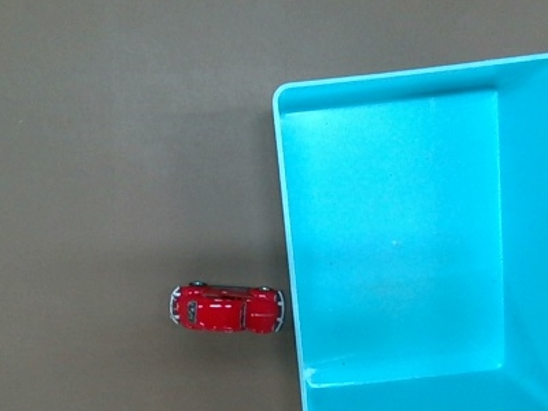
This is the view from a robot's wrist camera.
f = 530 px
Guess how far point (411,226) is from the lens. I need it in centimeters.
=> I'd estimate 55.5 cm.
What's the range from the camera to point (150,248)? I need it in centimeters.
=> I'd estimate 54.1 cm.
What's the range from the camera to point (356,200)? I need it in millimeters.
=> Roughly 550 mm from the viewpoint.
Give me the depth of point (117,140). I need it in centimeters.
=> Roughly 52.9 cm from the viewpoint.
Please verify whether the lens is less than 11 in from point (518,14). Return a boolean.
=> false
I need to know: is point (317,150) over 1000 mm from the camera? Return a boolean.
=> false
